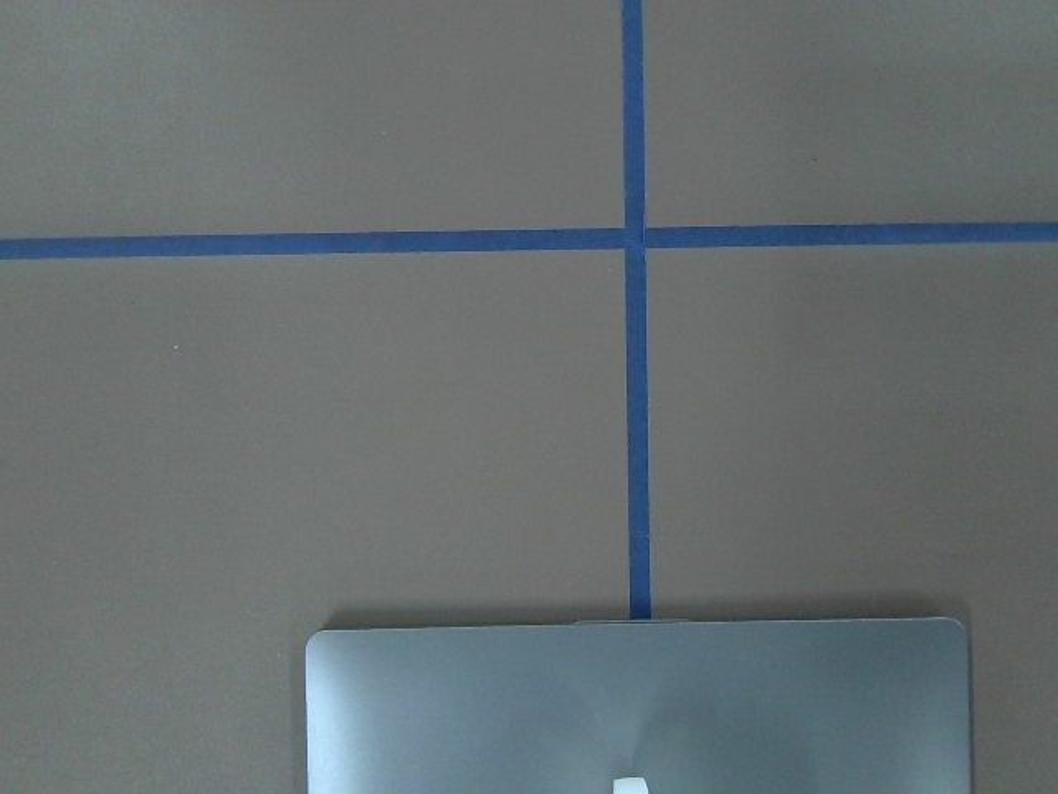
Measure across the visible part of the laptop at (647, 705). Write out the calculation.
True size ≈ 30.6 cm
Endpoints: (305, 705), (969, 705)
Size in the image = 969 − 305 = 664 px
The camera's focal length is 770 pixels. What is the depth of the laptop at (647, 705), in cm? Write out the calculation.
Depth = focal length × true size ÷ size in the image = 770 × 30.6 ÷ 664 = 35.5 cm
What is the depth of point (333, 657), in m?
0.356
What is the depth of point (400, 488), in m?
0.369
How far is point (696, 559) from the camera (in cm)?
36.5
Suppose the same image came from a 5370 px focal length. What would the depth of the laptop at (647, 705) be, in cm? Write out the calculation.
Depth = focal length × true size ÷ size in the image = 5370 × 30.6 ÷ 664 = 247.5 cm
